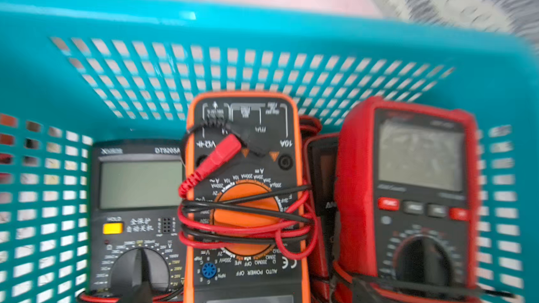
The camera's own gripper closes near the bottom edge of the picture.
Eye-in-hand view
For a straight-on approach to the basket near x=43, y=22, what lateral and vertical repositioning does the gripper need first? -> Slide 0.105 meters left and 0.103 meters up.
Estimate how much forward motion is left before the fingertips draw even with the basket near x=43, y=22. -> I'd say 0.065 meters.
